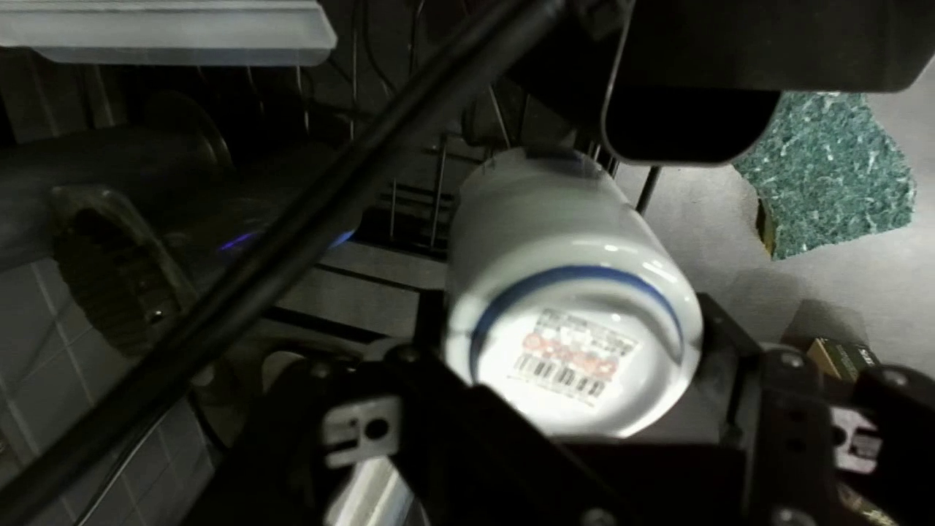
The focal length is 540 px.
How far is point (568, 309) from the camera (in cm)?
13.6
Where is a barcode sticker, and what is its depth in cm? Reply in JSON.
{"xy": [573, 357], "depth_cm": 14.3}
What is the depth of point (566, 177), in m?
0.166
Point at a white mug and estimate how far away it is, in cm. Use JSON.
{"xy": [562, 248], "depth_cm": 13.4}
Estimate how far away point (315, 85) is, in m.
0.315
